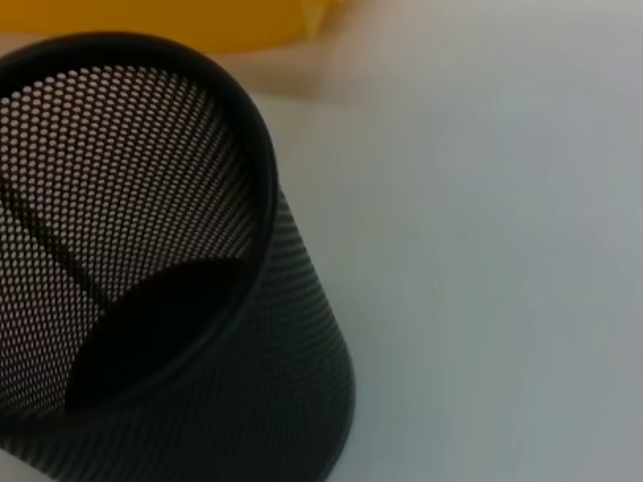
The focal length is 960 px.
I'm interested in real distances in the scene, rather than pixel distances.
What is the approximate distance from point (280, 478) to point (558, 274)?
3.67 inches

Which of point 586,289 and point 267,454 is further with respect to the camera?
point 586,289

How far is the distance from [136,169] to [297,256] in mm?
54

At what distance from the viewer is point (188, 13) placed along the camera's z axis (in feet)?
0.958

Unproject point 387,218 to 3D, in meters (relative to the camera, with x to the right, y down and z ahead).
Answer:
(0.019, -0.006, 0.278)

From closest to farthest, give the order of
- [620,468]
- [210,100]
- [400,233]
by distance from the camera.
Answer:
1. [210,100]
2. [620,468]
3. [400,233]

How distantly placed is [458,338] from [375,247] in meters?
0.036

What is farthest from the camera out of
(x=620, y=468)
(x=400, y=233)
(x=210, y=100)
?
(x=400, y=233)

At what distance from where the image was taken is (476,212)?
27.4 centimetres

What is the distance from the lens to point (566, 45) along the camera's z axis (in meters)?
0.295

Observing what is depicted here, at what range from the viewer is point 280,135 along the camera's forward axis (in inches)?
11.78

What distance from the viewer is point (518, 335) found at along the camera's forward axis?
254mm

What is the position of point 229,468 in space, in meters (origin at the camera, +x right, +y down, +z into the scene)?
(-0.020, 0.049, 0.205)

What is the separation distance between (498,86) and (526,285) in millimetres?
66

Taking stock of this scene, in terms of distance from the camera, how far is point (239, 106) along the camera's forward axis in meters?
0.185

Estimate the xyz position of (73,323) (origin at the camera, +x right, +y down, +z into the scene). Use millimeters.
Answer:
(-66, 22, 251)

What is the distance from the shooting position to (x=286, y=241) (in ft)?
0.607

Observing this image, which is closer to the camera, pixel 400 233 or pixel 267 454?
pixel 267 454

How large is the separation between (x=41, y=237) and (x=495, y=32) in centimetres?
15.3

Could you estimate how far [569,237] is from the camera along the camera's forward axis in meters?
0.265

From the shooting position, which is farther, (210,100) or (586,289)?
(586,289)

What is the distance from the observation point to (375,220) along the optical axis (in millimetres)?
278

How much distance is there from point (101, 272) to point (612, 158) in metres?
0.142
